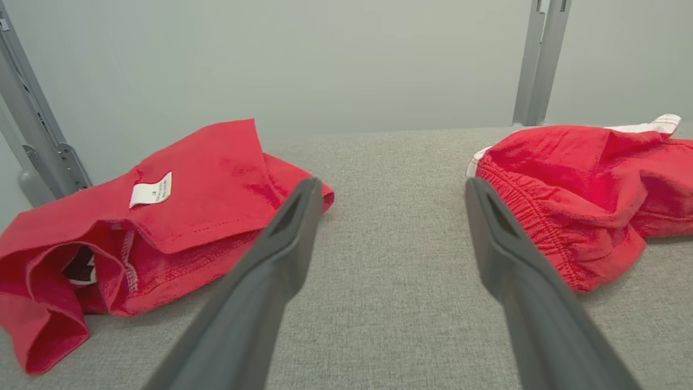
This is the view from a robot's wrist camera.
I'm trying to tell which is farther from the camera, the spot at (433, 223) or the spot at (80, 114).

The spot at (80, 114).

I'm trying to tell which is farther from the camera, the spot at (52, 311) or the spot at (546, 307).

The spot at (52, 311).

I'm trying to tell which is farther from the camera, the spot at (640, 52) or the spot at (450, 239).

The spot at (640, 52).

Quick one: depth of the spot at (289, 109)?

29.7 inches.

